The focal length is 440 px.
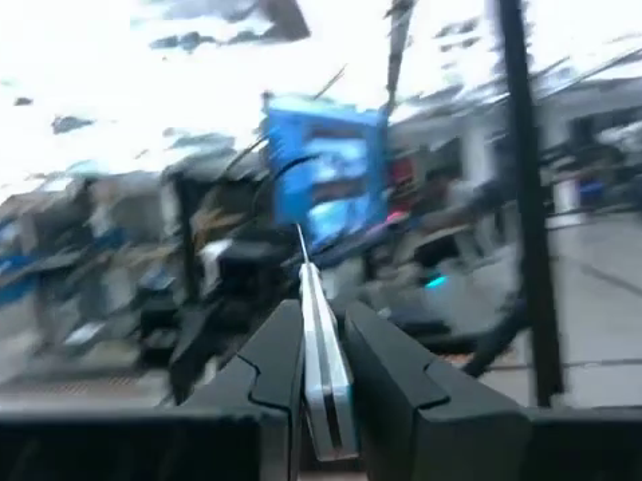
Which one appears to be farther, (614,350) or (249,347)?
(614,350)

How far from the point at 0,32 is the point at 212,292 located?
417.9cm

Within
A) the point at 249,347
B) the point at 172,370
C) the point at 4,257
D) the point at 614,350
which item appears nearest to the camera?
the point at 249,347

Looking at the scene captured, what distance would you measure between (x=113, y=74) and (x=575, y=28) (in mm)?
4266

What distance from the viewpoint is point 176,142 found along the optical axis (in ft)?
12.810

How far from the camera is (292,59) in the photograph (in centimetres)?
384.4

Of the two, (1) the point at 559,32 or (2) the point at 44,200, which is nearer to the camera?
(2) the point at 44,200

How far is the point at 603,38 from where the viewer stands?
13.671 ft

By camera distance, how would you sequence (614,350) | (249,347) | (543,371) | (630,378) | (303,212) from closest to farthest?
(249,347) → (543,371) → (303,212) → (630,378) → (614,350)

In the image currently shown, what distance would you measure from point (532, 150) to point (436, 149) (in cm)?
399.0

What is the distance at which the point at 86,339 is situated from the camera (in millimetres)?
4246

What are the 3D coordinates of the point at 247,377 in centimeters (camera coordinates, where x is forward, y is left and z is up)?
(6.6, 1.1, -2.1)

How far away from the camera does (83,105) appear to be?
373.4 centimetres

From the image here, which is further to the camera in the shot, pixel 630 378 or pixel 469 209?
pixel 469 209

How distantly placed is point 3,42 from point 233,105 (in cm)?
192.4

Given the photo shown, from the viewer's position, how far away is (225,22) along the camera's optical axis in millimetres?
3699

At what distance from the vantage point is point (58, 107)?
12.158 ft

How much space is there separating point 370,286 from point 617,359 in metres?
2.139

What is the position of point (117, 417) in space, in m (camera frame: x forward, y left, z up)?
(0.033, 0.016, -0.014)

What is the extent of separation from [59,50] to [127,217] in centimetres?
157.6

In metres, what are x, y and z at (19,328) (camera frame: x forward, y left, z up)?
(4.095, 3.039, -0.893)

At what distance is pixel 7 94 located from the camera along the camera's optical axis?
3.358 m

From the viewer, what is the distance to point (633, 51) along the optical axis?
4089 mm
